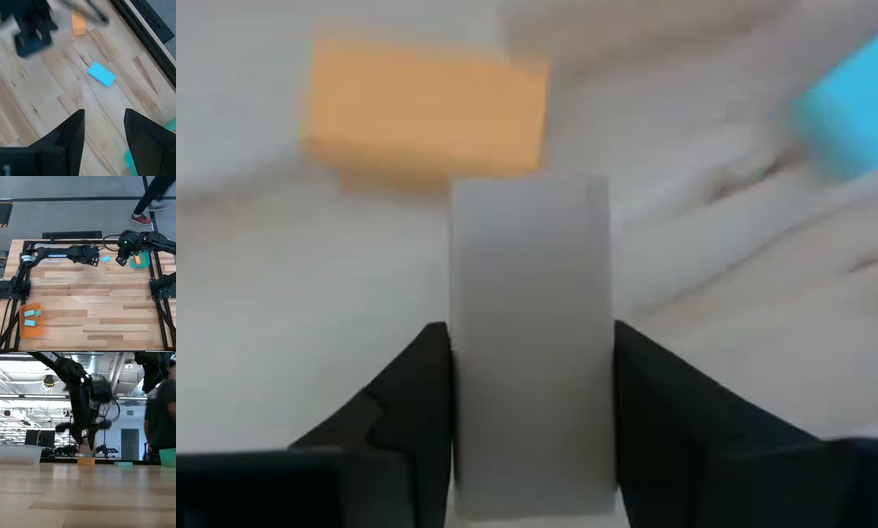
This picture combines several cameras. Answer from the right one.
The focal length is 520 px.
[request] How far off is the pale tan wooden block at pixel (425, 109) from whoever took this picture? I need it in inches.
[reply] 5.1 in.
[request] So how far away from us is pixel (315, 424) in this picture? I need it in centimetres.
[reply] 14.8 cm.
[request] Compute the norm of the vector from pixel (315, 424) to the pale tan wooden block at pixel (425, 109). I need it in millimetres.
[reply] 95 mm.
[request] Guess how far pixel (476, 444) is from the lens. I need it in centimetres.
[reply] 8.9 cm.
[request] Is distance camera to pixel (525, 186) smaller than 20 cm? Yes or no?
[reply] Yes.
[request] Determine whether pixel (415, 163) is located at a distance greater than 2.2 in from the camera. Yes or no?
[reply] Yes.
